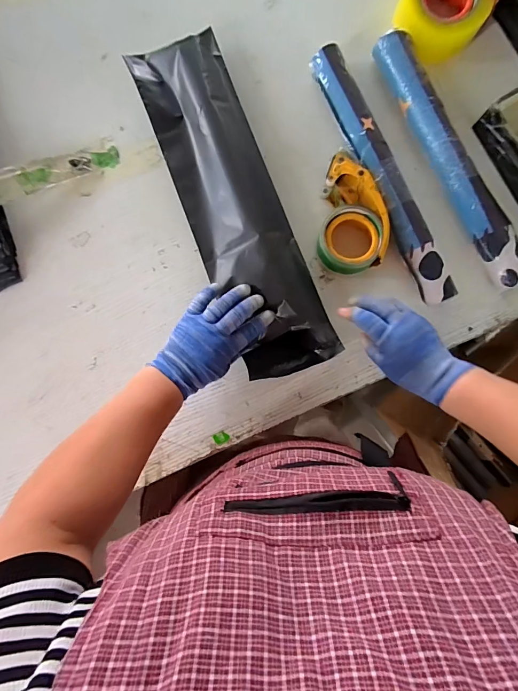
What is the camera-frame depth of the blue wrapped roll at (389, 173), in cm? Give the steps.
Edges: (320, 48), (443, 301)
Real span across the line of sight: about 38.9 cm
Span in pixels = sqrt((443 - 320)^2 + (301 - 48)^2) = 281 px
Focal length: about 360 px
Distance from the camera = focal length * real span / span in pixels = 360 * 38.9 / 281 = 49.8 cm
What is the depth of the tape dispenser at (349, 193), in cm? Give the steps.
Edges: (349, 153), (341, 265)
Real span across the line of sight: about 15.4 cm
Span in pixels = sqrt((349 - 341)^2 + (265 - 153)^2) = 112 px
Distance from the camera = focal length * real span / span in pixels = 360 * 15.4 / 112 = 49.5 cm
